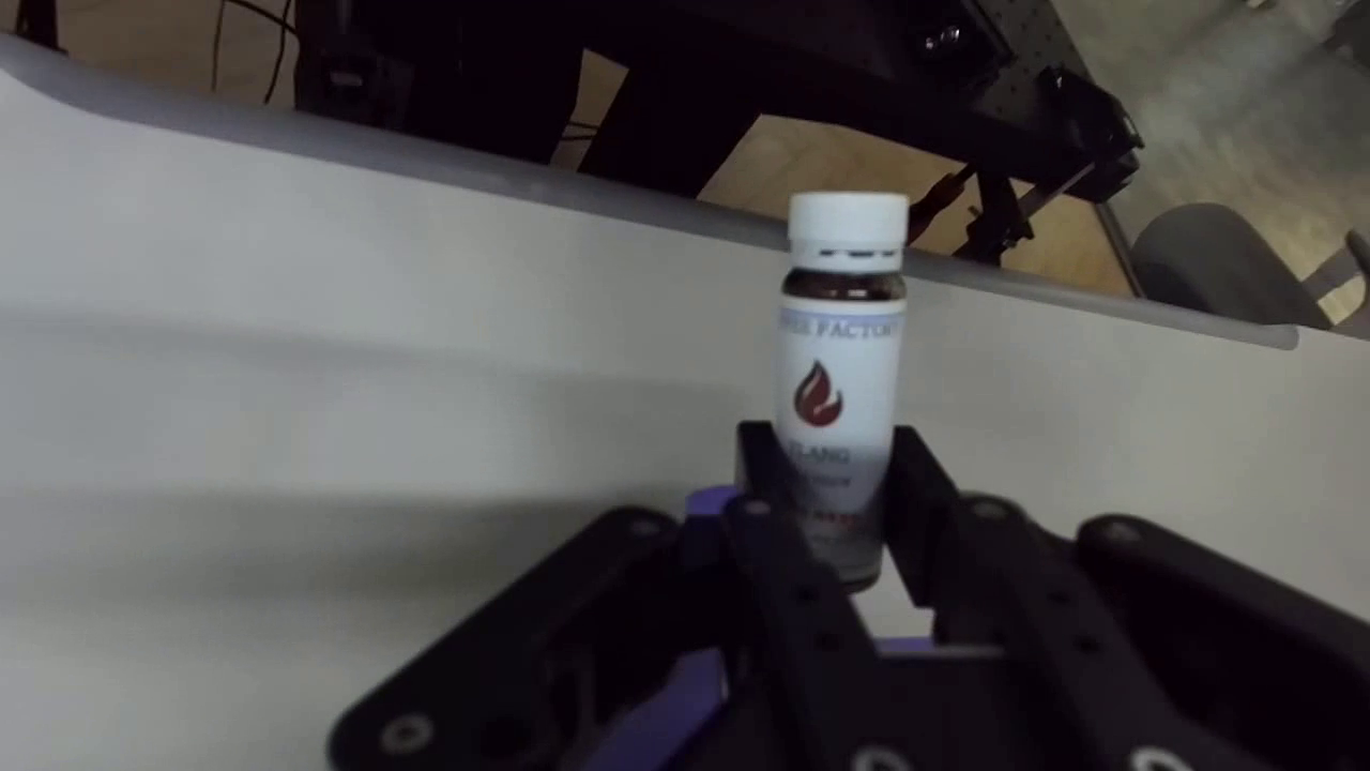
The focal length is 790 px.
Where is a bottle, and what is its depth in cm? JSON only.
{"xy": [849, 226], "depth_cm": 14.2}
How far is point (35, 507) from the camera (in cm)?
23.1
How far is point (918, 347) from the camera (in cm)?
46.2
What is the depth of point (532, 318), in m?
0.343
